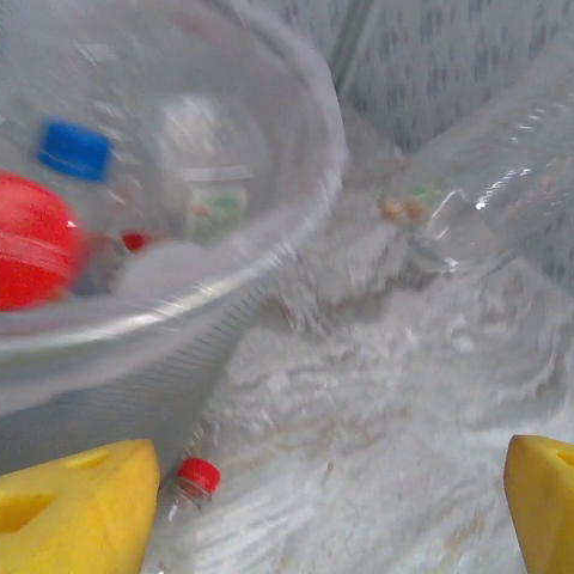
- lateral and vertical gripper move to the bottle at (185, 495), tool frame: left by 106 mm; down by 219 mm
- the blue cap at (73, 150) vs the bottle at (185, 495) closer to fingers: blue cap
